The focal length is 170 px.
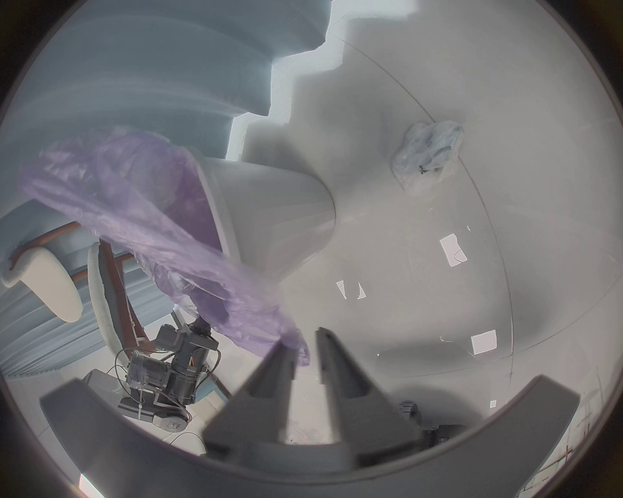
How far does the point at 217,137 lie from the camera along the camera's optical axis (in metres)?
0.348

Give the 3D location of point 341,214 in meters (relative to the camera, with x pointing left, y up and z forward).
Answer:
(-0.059, 0.067, 0.313)

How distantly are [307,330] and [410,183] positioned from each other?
1.465ft

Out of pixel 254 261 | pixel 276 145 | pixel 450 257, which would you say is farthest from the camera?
pixel 276 145

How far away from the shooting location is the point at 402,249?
27.0cm

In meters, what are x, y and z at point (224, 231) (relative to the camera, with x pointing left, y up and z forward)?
(0.063, 0.013, 0.113)

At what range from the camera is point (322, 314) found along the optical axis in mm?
413

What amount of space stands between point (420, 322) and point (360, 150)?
34.2cm

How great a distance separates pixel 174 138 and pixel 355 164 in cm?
39.6

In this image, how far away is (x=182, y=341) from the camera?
0.210 m

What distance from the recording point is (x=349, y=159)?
0.274 meters

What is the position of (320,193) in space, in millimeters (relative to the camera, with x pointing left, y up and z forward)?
(-16, 94, 274)

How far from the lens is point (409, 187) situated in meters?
0.213

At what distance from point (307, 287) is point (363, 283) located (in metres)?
0.145

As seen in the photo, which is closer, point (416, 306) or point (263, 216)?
point (263, 216)

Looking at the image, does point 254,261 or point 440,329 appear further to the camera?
point 440,329

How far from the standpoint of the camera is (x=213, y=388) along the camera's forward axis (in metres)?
2.047

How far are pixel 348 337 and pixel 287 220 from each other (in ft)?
1.118

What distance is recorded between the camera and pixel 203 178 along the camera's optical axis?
10.3 centimetres

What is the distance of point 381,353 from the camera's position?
1.131 feet

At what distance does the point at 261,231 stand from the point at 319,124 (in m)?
0.267

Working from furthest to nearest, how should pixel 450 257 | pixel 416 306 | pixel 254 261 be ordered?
1. pixel 416 306
2. pixel 450 257
3. pixel 254 261

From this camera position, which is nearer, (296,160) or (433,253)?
(433,253)
